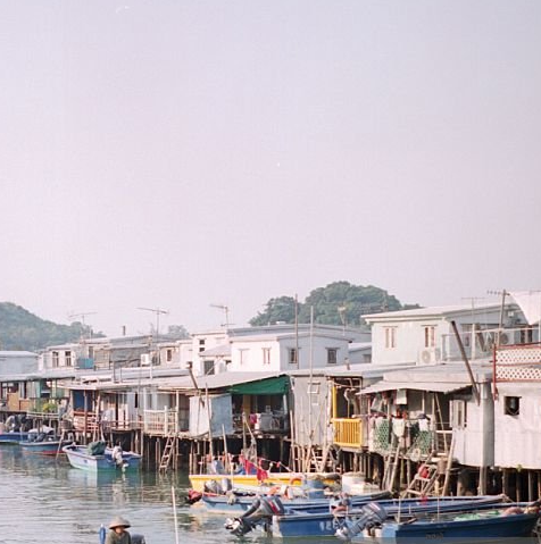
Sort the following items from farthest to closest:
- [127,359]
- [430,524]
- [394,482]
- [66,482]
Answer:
[127,359]
[66,482]
[394,482]
[430,524]

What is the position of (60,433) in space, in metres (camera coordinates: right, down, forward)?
(-11.30, 8.69, 64.29)

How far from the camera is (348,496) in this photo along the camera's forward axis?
3213 centimetres

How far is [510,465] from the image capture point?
32.3 m

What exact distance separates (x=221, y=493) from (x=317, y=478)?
2.97 m

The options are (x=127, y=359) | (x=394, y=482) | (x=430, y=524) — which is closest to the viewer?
(x=430, y=524)

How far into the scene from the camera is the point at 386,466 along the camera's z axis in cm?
3859

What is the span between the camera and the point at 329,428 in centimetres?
4447

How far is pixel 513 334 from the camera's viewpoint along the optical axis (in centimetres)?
4057

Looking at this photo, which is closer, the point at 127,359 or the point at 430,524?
the point at 430,524

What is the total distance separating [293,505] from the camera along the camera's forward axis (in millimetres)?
31253

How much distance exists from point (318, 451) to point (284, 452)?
186 inches

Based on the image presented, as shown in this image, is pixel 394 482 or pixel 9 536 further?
pixel 394 482

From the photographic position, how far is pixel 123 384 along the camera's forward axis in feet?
199

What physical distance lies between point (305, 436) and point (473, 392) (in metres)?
14.2

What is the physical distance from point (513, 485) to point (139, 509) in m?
11.6

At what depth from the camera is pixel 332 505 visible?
102 feet

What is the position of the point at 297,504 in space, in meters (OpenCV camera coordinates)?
(0.71, 6.07, 31.36)

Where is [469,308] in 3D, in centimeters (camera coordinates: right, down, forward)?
(705, 134, 4400)

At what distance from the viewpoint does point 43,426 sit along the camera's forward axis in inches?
2832

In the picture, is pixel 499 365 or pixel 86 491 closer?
pixel 499 365

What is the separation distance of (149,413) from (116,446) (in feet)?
9.75

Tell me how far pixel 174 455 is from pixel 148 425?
3559 mm
